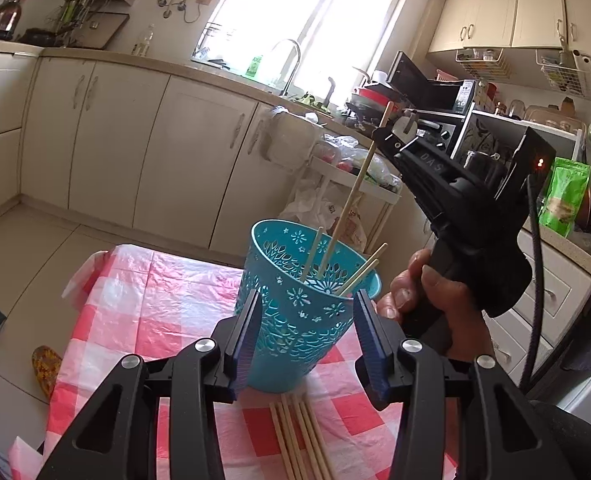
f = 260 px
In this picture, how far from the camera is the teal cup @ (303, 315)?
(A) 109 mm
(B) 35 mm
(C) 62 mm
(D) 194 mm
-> (D) 194 mm
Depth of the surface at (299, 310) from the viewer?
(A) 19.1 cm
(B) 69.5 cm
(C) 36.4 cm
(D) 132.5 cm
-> (A) 19.1 cm
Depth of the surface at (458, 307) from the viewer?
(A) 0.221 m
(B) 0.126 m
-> (B) 0.126 m
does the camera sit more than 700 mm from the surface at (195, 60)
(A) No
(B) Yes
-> (B) Yes
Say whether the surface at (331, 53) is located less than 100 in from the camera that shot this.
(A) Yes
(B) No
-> (A) Yes
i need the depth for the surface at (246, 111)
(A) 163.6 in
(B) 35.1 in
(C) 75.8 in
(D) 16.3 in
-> (B) 35.1 in
